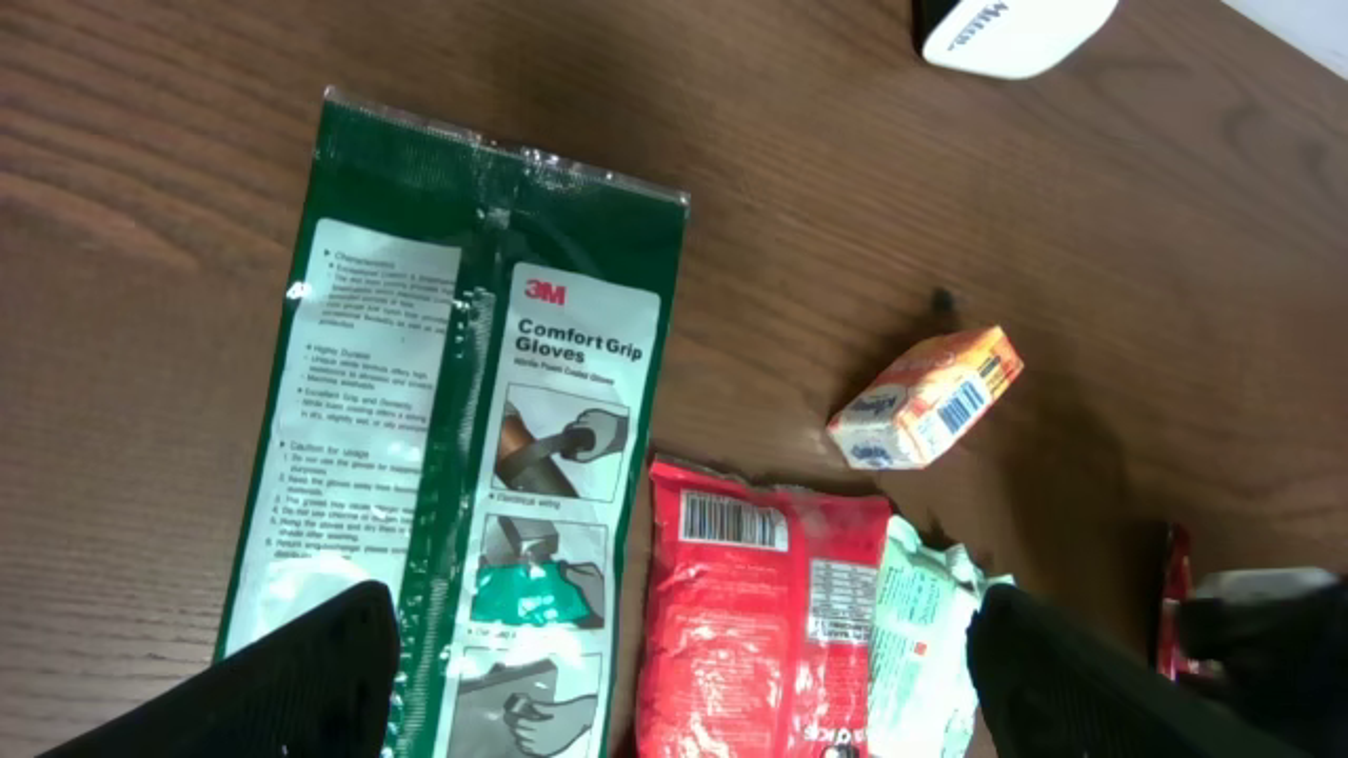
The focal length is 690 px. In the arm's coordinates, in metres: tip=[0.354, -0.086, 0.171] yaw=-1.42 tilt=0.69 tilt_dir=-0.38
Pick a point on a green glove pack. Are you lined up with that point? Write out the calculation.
Green glove pack: pixel (485, 272)
Where the gripper would land if lowered vertically: (496, 527)
Offset right in the image ≈ -0.008 m
Offset up in the image ≈ 0.093 m
Image right, in the arm's axes = (cos(yaw), sin(yaw)) = (cos(-1.42), sin(-1.42)) = (0.150, -0.989)
Image up, in the arm's axes = (-sin(yaw), cos(yaw)) = (0.989, 0.150)
Move = offset right * image right + offset up * image up = -0.008 * (0.150, -0.989) + 0.093 * (0.989, 0.150) = (0.091, 0.022) m
New position = tip + move = (0.354, -0.086) + (0.091, 0.022) = (0.445, -0.064) m
Distance to move = sqrt(0.091^2 + 0.022^2) = 0.094 m
Lined up (within 0.02 m)? 0.094 >= 0.02, so no
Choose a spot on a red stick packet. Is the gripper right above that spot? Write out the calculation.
Red stick packet: pixel (761, 607)
Where the gripper would land if lowered vertically: (496, 527)
Offset right in the image ≈ 0.097 m
Offset up in the image ≈ -0.031 m
Image right, in the arm's axes = (cos(yaw), sin(yaw)) = (cos(-1.42), sin(-1.42)) = (0.150, -0.989)
Image up, in the arm's axes = (-sin(yaw), cos(yaw)) = (0.989, 0.150)
Move = offset right * image right + offset up * image up = 0.097 * (0.150, -0.989) + (-0.031) * (0.989, 0.150) = (-0.016, -0.101) m
New position = tip + move = (0.354, -0.086) + (-0.016, -0.101) = (0.338, -0.187) m
Distance to move = sqrt((-0.016)^2 + (-0.101)^2) = 0.102 m
Lined up (within 0.02 m)? 0.102 >= 0.02, so no
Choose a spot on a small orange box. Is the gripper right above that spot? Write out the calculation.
Small orange box: pixel (929, 396)
Where the gripper would land if lowered vertically: (496, 527)
Offset right in the image ≈ 0.164 m
Offset up in the image ≈ 0.051 m
Image right, in the arm's axes = (cos(yaw), sin(yaw)) = (cos(-1.42), sin(-1.42)) = (0.150, -0.989)
Image up, in the arm's axes = (-sin(yaw), cos(yaw)) = (0.989, 0.150)
Move = offset right * image right + offset up * image up = 0.164 * (0.150, -0.989) + 0.051 * (0.989, 0.150) = (0.075, -0.155) m
New position = tip + move = (0.354, -0.086) + (0.075, -0.155) = (0.429, -0.241) m
Distance to move = sqrt(0.075^2 + (-0.155)^2) = 0.172 m
Lined up (within 0.02 m)? 0.172 >= 0.02, so no
